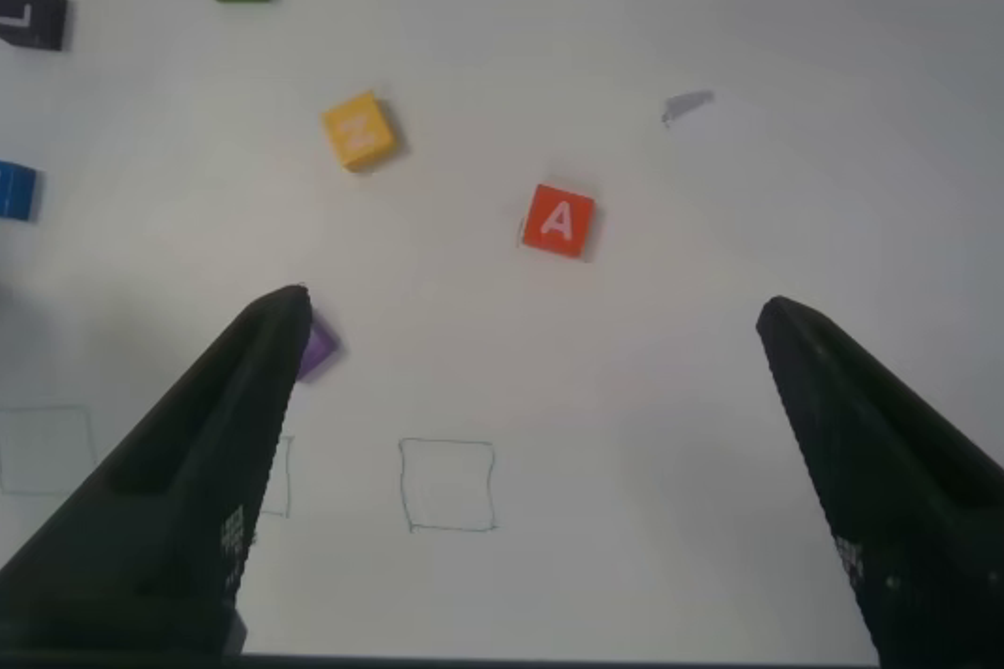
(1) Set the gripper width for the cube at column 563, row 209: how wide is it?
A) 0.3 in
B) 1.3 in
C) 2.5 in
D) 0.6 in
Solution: B
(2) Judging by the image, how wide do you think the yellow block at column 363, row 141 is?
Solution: 1.2 in.
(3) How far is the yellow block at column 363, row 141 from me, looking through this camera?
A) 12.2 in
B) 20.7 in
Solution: A
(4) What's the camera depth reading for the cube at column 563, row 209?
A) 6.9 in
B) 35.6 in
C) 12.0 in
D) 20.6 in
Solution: C
